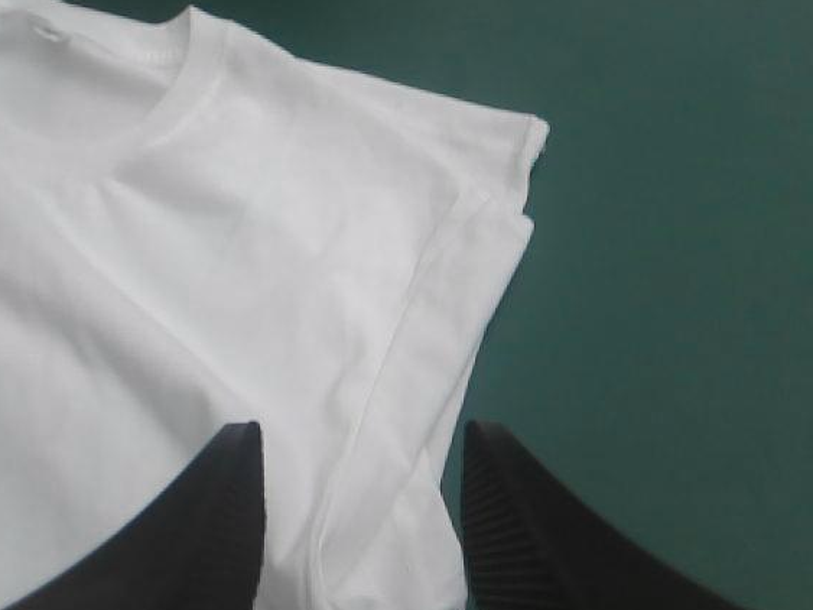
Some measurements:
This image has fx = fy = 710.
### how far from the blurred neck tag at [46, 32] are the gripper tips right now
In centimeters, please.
38.2

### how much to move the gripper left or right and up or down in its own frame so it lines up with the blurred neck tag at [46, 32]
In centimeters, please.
left 17.5, up 6.3

